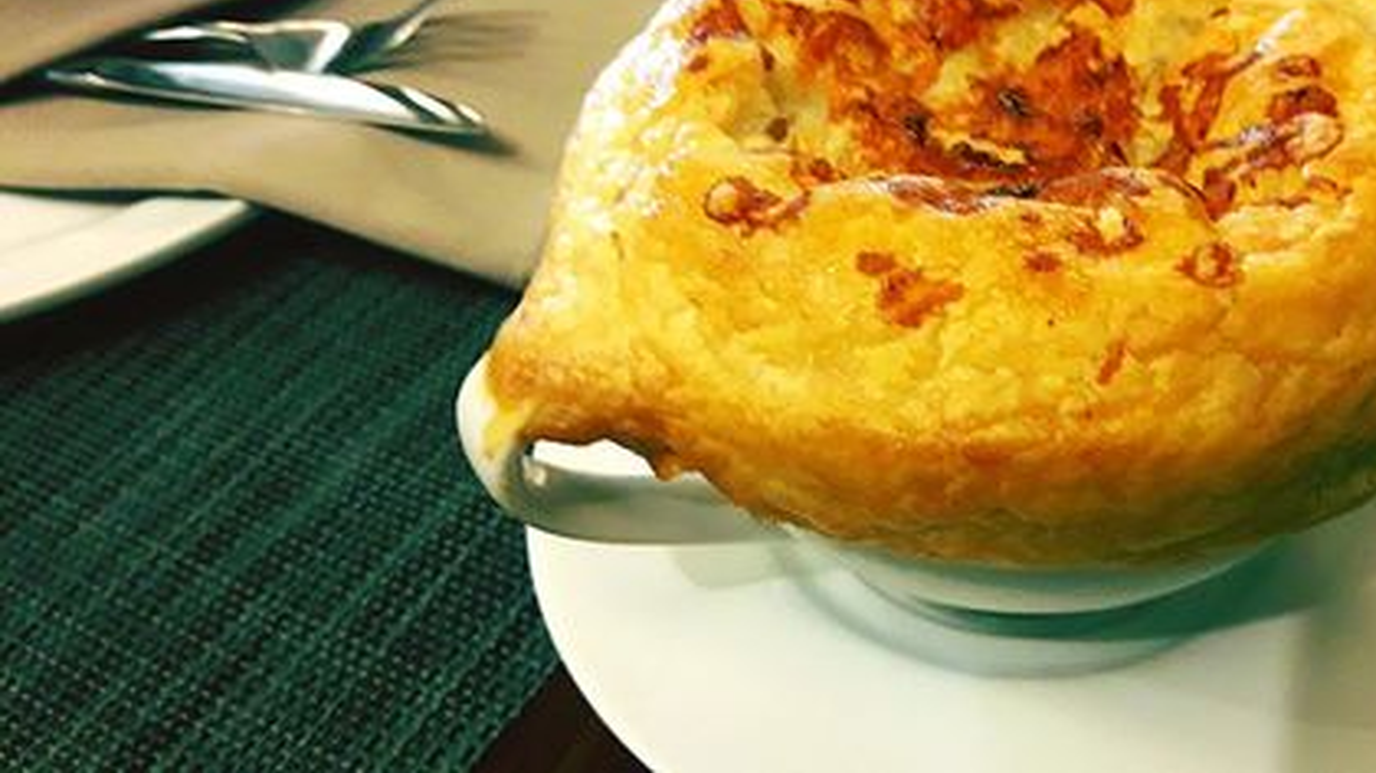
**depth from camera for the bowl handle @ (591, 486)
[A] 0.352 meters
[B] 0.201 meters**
A

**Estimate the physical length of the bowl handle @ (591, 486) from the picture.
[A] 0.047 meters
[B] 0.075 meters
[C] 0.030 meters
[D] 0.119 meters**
A

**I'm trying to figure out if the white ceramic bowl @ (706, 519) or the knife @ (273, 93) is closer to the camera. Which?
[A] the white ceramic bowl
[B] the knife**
A

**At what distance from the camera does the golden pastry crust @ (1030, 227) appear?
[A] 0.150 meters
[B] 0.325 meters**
B

